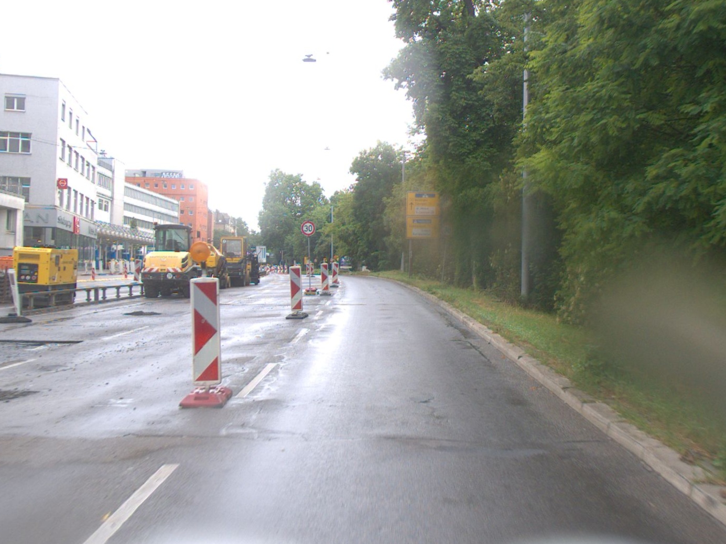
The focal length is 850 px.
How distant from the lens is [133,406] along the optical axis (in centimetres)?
854

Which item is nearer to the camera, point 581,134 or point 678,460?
point 678,460

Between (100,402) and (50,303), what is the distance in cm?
1611

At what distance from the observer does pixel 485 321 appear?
708 inches

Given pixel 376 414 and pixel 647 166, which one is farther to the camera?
pixel 647 166

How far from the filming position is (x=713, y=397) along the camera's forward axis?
28.1ft

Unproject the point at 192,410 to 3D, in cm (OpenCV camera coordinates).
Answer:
(-176, 136, 887)

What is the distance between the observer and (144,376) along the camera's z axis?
10.7 metres

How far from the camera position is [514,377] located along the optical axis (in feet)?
34.7

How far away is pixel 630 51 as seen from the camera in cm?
1087

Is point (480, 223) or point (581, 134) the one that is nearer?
point (581, 134)

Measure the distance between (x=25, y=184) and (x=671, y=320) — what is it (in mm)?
70608

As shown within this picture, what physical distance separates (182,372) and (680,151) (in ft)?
24.1

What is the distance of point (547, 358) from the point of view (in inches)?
418

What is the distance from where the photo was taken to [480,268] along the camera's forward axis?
37.8 m

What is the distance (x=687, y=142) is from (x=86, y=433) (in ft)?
28.0

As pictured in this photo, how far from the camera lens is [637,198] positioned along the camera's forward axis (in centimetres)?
1141

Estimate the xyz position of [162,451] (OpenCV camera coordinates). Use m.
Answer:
(-1.51, 1.29, 6.47)

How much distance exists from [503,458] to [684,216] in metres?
7.55

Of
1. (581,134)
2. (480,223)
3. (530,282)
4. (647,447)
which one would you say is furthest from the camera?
(480,223)

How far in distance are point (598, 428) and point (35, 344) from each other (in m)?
10.4

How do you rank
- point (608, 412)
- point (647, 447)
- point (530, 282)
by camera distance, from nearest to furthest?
point (647, 447) → point (608, 412) → point (530, 282)

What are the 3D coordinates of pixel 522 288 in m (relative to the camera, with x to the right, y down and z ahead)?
(6.07, 0.60, 31.86)
